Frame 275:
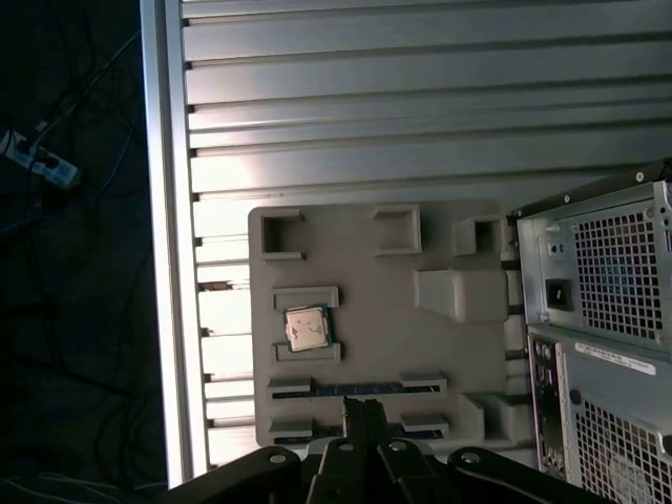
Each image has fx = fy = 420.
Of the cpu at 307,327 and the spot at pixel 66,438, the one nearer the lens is the cpu at 307,327.
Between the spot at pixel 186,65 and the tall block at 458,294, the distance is 31.6 centimetres.
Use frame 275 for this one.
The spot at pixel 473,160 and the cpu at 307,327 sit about 20.8 centimetres from each other.
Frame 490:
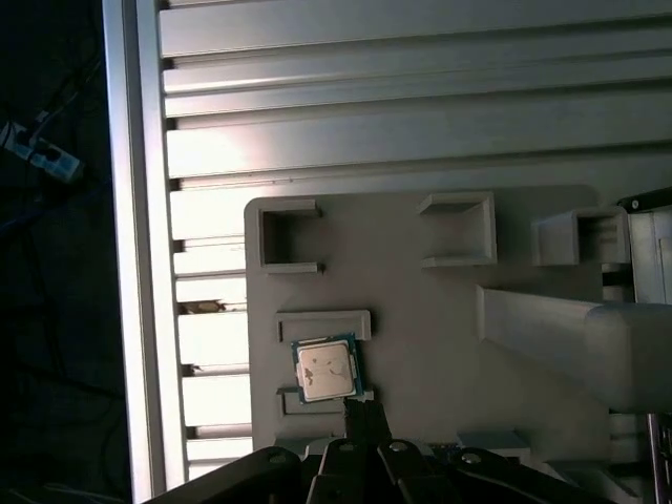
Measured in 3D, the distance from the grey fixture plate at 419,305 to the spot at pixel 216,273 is 13.0 centimetres.
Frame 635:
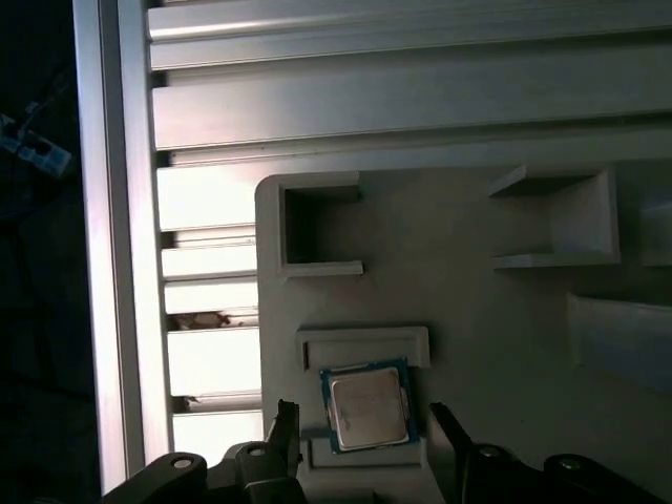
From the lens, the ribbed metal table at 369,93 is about 19.9 centimetres away.
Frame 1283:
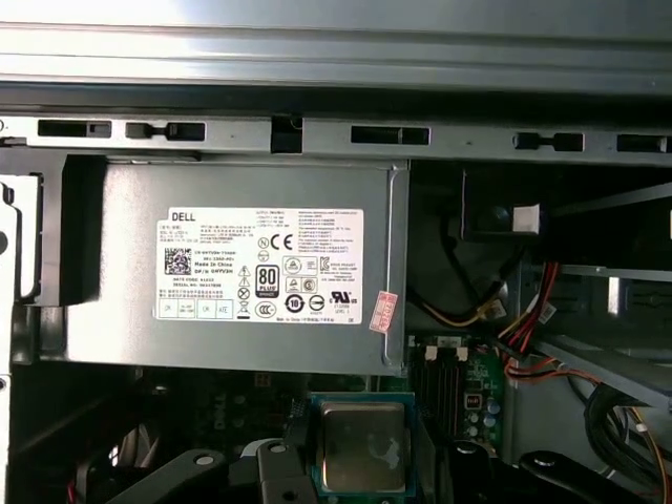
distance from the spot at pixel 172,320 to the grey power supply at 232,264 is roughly 3.1 centimetres
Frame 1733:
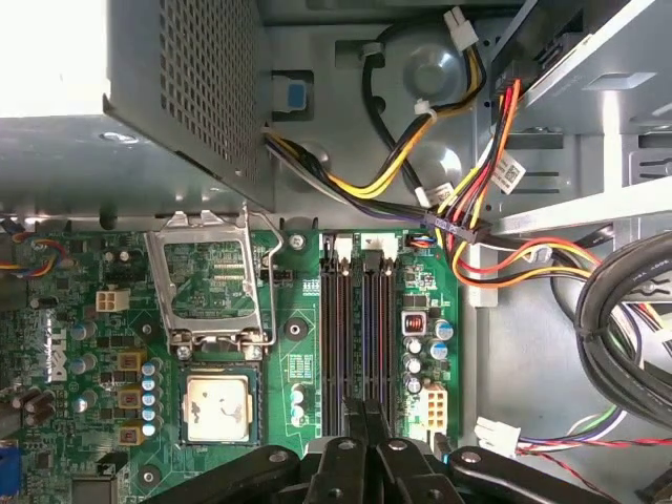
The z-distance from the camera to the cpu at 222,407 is 20.0 centimetres.
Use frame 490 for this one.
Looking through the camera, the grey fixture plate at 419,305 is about 25.5 centimetres away.
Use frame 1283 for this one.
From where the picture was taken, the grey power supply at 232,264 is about 15.5 centimetres away.
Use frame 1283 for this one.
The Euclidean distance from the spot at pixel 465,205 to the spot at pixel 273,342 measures 8.8 centimetres.
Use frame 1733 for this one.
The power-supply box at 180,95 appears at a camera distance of 9.5 centimetres.
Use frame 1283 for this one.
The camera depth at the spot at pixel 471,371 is 29.4 centimetres.
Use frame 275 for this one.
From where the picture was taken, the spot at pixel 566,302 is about 31.5 centimetres away.
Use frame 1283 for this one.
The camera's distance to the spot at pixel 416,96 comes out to 14.1 centimetres.
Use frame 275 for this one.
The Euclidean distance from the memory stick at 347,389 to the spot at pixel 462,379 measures 10.1 centimetres.
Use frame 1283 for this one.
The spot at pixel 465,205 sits 15.4 centimetres from the camera.
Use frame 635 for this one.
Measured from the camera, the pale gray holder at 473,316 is 18.8 centimetres away.
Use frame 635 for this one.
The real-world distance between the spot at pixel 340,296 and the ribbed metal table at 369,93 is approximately 9.8 centimetres.
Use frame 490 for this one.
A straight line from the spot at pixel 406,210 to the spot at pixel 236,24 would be 16.4 centimetres long.
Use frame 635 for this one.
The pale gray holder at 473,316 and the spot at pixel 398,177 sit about 7.2 centimetres from each other.
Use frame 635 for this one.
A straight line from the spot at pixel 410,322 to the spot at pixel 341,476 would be 7.6 centimetres long.
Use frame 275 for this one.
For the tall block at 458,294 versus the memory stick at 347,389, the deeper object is the memory stick.
